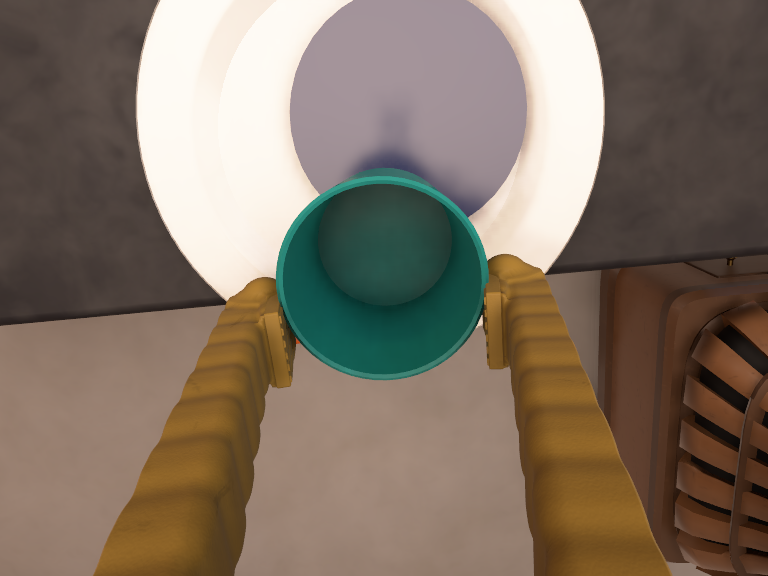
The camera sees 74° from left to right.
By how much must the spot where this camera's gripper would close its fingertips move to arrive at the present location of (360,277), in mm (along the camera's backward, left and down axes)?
(-56, 14, -17)

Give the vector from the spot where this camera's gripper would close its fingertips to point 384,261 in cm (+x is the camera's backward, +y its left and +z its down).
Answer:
(-5.3, 0.1, -2.5)

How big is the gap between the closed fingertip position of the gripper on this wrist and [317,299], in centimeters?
3.9

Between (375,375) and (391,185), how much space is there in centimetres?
10.9

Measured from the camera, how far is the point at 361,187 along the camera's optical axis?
0.274 m

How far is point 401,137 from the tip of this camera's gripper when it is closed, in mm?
141

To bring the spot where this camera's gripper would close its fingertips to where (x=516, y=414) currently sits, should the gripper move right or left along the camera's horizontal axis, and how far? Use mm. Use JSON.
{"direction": "right", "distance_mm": 38}

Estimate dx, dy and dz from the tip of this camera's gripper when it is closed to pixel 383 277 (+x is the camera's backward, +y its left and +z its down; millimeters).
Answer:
(-56, 1, -17)

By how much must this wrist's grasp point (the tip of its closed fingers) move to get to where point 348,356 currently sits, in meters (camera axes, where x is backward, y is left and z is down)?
(0.007, 0.017, 0.020)

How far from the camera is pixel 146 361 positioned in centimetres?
126.9

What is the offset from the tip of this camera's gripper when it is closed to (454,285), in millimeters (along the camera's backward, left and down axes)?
(-22, -34, -12)

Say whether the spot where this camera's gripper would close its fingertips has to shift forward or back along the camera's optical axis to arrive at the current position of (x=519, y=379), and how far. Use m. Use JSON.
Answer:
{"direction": "back", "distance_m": 0.093}

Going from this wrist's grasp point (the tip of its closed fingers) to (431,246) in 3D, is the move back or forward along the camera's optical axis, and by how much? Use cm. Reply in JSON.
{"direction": "forward", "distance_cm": 5.0}

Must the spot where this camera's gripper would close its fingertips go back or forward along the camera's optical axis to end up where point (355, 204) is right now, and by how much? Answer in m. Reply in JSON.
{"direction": "forward", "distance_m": 0.044}

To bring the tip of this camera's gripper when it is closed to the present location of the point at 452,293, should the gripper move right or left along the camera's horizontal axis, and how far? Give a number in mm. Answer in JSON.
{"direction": "right", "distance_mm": 33}

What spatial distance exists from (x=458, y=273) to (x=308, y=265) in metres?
0.075

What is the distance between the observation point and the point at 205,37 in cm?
31.4

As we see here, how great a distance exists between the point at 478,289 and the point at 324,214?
10.7 cm

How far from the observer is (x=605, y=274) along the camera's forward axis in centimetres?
111.1

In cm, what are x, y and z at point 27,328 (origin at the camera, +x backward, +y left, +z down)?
(-124.8, 87.5, 9.9)
